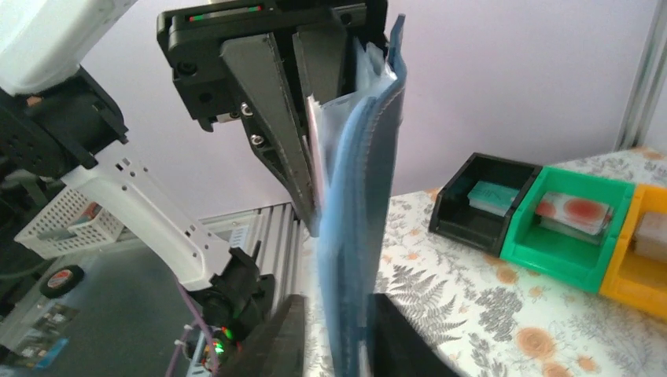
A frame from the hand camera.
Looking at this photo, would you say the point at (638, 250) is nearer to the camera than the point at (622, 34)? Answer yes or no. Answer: Yes
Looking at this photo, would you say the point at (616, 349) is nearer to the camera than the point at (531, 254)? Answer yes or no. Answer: Yes
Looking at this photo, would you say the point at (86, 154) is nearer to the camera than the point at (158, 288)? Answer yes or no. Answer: Yes
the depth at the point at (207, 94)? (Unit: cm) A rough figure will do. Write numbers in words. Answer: Sixteen centimetres
